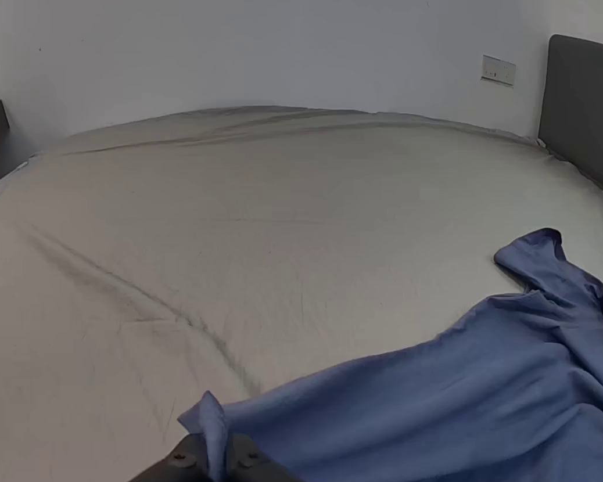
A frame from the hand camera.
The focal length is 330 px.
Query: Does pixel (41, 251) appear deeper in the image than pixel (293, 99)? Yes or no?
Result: No
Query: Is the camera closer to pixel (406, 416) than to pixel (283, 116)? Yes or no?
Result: Yes
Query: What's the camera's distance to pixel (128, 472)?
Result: 16 cm
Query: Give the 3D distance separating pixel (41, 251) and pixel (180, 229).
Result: 22 cm
